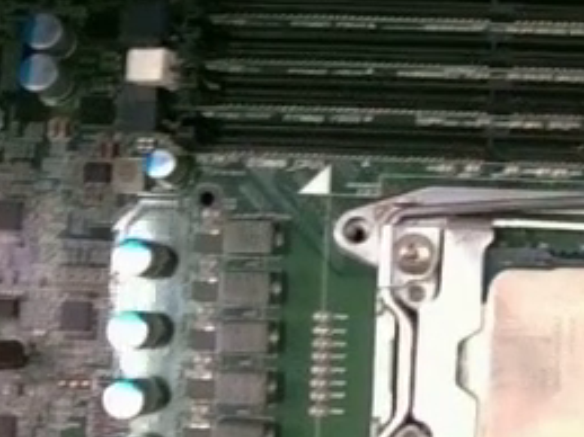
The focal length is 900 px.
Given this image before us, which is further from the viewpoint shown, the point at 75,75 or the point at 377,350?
the point at 75,75

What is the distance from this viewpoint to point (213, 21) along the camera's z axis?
194 mm

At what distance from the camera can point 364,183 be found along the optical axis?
0.189 meters

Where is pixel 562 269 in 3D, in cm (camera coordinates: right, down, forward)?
(5.4, 1.0, 17.3)

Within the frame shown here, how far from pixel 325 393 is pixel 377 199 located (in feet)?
0.137

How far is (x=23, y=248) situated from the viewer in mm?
200

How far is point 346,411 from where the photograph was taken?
7.24 inches

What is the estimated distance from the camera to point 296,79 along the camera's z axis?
190 mm

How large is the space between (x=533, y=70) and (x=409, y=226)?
0.140 feet

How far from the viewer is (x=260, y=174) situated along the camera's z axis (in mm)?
193

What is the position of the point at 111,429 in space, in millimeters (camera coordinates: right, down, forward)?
(-37, 44, 192)

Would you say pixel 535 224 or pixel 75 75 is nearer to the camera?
pixel 535 224

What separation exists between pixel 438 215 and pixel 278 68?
0.046 m

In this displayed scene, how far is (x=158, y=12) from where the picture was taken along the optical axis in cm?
18.4

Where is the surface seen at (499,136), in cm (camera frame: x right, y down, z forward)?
(4.3, -1.7, 18.3)

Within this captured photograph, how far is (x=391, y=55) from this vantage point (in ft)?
0.619

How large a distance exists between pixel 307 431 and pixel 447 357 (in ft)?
0.109

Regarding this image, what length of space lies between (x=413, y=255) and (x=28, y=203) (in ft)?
0.273

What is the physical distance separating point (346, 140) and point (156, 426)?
0.071m

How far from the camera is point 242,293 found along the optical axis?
18.4 centimetres
